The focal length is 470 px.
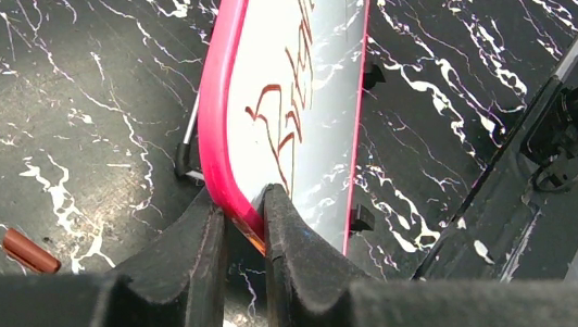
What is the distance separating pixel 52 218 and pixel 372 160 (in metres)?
0.276

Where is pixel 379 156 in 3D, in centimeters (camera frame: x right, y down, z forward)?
(8.4, -0.7, 44.9)

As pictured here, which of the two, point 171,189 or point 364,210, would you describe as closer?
point 171,189

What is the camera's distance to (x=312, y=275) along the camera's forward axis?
78 millimetres

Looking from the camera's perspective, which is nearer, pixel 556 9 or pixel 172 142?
pixel 172 142

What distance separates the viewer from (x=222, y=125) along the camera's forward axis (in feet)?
0.341

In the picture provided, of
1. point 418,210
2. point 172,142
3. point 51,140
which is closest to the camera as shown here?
point 51,140

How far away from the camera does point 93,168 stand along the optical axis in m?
0.347

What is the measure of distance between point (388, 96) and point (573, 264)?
9.91 inches

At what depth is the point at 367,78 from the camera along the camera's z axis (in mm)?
456

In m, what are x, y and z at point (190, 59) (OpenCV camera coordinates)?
(-0.087, -0.092, 0.405)

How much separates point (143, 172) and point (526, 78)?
45.1 cm

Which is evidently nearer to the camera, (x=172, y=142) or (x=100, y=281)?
(x=100, y=281)

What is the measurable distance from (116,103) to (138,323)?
0.350 m

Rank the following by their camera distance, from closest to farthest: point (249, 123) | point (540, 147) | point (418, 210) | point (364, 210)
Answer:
point (249, 123), point (364, 210), point (418, 210), point (540, 147)

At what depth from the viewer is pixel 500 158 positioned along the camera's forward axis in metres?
0.508

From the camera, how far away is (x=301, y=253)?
0.290 ft

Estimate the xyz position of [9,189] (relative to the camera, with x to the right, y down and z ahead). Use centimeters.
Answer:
(-19.9, 1.9, 32.0)

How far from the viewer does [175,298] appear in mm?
64

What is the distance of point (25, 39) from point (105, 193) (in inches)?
5.62

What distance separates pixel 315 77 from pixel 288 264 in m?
0.139

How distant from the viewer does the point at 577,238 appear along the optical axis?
51.1 cm

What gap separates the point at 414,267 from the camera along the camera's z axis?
1.402 feet
